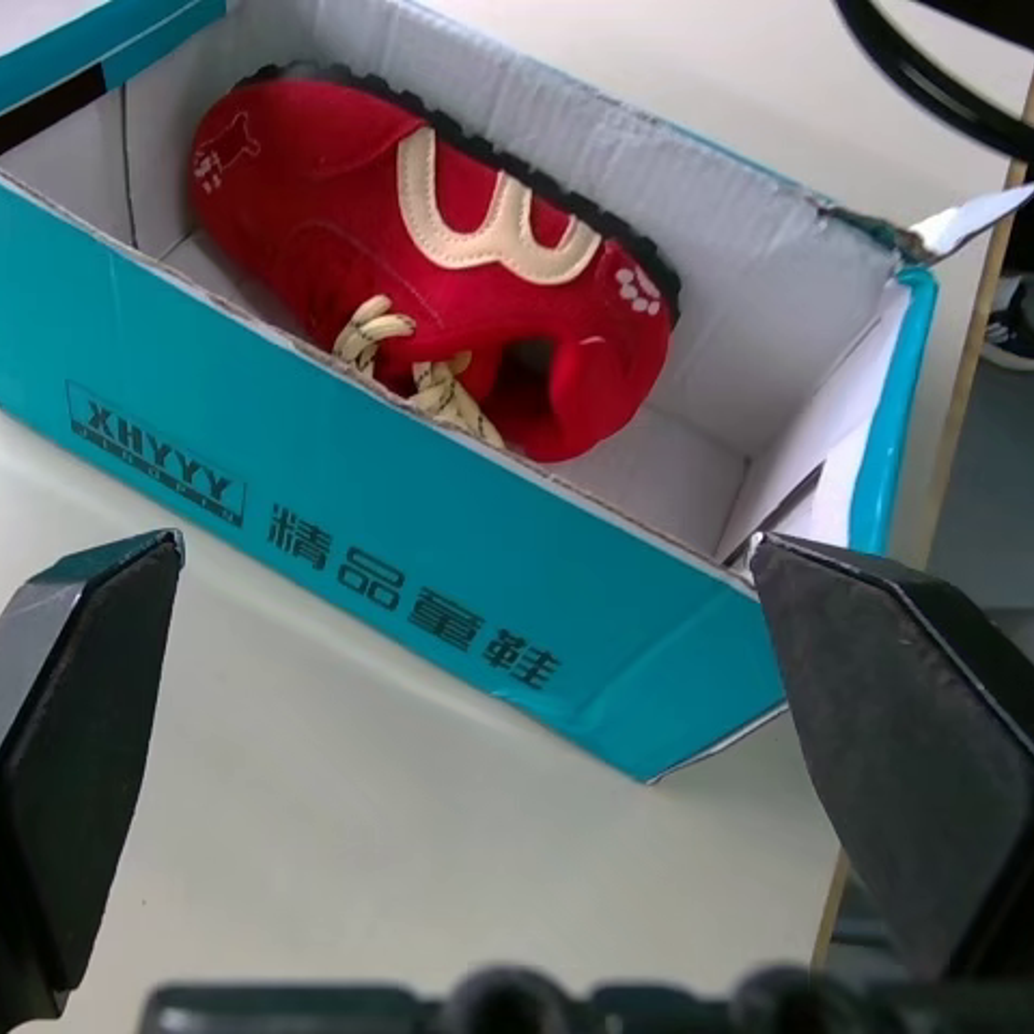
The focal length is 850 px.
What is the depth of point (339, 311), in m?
0.240
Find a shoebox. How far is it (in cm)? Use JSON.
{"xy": [578, 587], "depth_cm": 16.1}
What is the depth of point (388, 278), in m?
0.232
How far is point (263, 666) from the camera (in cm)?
20.0
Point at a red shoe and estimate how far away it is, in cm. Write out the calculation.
Location: (414, 257)
Opposite edges: (199, 126), (646, 389)
Size in the image = √((646 − 199)² + (389 − 126)²) = 519 px
True size ≈ 14.5 cm
Depth = focal length × true size ÷ size in the image = 850 × 14.5 ÷ 519 = 23.7 cm
